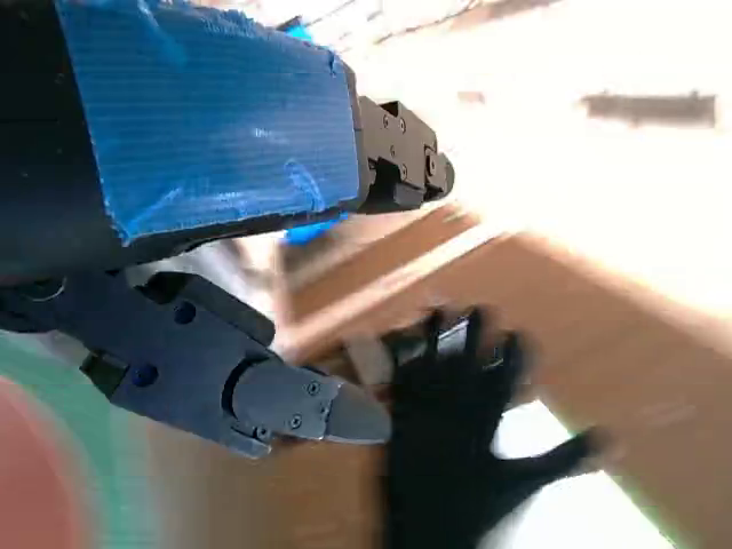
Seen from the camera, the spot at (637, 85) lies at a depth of 95.4 inches.
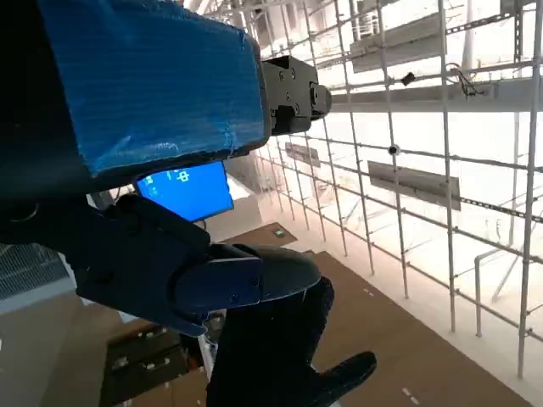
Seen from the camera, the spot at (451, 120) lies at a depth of 90.3 inches.
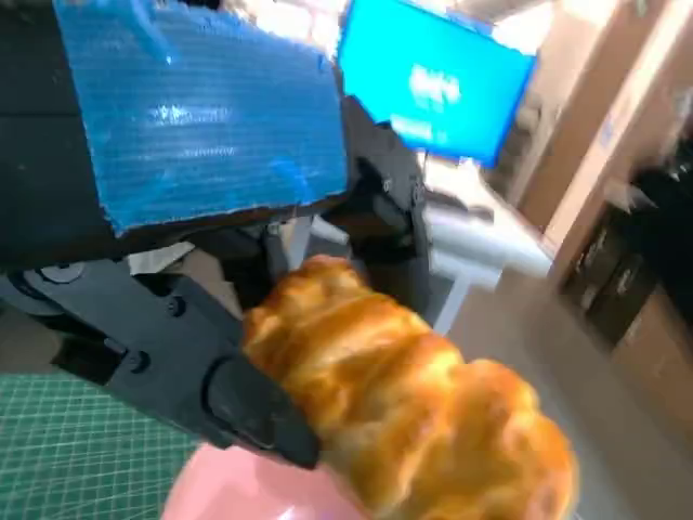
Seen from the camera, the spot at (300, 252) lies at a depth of 47.9 inches.
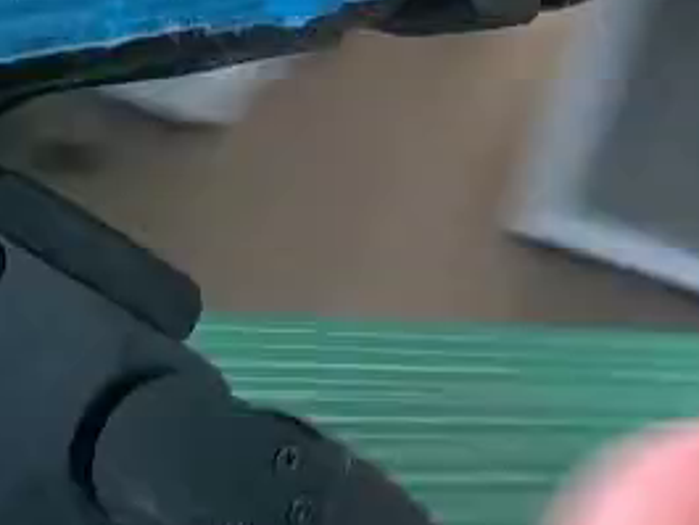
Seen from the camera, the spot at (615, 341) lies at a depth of 19.5 inches.
